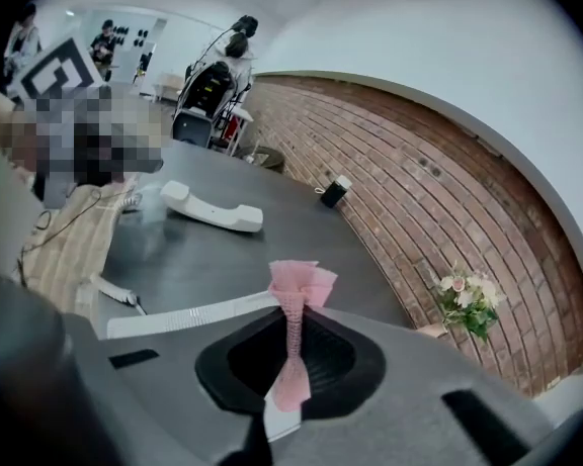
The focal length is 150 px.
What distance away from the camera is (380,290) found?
1.582ft

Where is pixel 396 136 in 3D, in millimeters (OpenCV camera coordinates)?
(502, -461, 565)

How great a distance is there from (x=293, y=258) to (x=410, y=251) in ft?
1.652

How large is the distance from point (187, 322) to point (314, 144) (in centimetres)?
117.5

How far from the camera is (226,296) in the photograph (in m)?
0.215

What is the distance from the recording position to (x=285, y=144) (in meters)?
1.287

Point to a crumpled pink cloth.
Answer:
[297,283]

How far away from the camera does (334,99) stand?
869 millimetres

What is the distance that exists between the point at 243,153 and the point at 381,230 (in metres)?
1.369

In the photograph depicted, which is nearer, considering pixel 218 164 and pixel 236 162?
pixel 218 164

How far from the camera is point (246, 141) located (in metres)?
2.182

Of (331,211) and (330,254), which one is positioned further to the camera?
(331,211)

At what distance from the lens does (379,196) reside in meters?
0.640

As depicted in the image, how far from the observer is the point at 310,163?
101.7 cm

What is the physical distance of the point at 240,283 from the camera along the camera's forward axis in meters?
0.243

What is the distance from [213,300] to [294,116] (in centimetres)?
159.9

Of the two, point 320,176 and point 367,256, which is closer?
point 367,256

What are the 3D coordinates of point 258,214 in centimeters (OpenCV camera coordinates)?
(-6.9, -3.8, 31.4)
